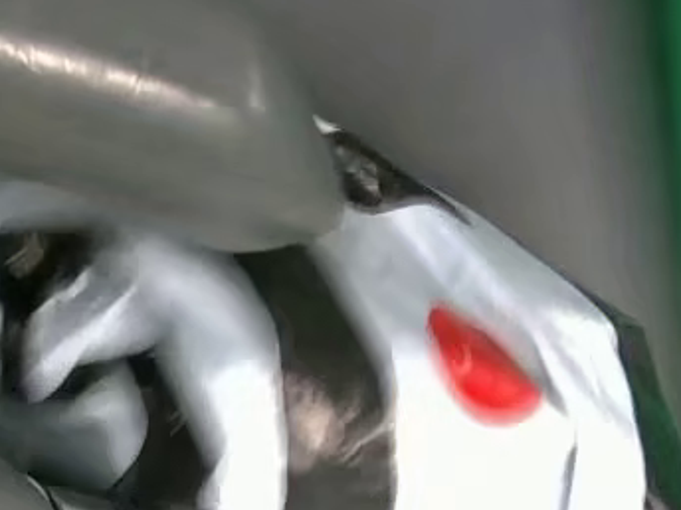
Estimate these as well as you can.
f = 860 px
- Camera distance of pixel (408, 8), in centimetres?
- 18.5 cm
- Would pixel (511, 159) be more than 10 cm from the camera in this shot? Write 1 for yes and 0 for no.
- 1
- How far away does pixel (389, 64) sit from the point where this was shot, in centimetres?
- 18.5 cm
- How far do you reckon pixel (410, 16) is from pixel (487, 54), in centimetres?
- 1.9 cm
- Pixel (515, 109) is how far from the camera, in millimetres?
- 197 mm
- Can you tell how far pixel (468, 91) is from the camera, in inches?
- 7.6 in
